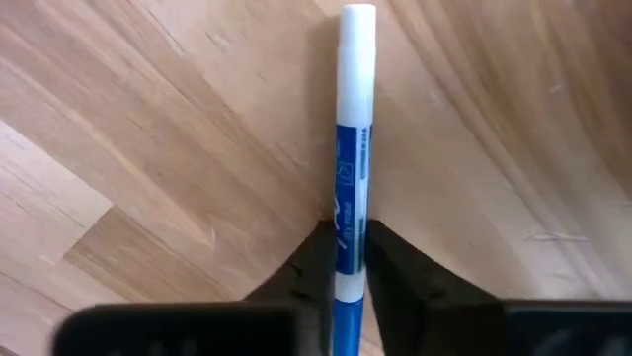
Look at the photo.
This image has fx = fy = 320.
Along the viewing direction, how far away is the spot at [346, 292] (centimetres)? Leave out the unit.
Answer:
10.0
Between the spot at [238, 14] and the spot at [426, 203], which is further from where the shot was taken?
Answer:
spot at [426, 203]
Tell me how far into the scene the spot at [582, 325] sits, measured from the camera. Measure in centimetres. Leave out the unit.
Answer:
3.6
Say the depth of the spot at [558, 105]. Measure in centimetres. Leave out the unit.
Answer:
9.5
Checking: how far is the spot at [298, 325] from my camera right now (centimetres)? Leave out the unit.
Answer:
3.8
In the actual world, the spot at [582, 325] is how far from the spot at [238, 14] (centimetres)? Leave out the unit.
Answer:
9.1
